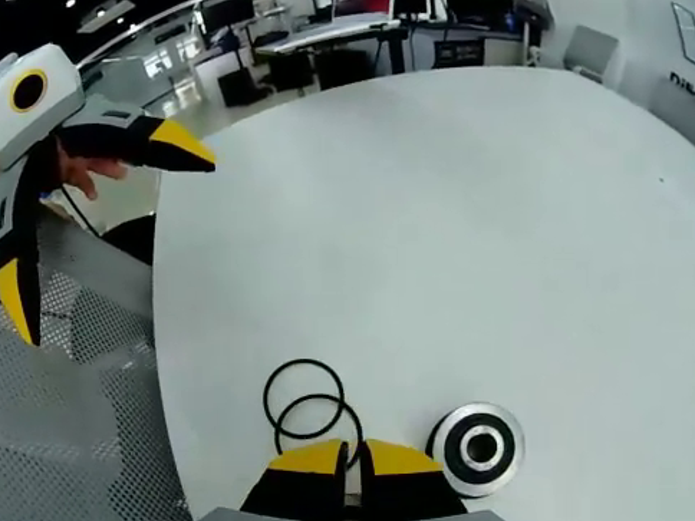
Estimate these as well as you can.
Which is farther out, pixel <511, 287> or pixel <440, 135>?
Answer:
Pixel <440, 135>
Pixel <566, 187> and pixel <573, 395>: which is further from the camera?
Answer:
Pixel <566, 187>
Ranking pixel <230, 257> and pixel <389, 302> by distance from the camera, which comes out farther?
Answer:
Pixel <230, 257>
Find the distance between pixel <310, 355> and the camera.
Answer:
15.9 cm
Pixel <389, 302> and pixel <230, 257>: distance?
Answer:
12.7 cm
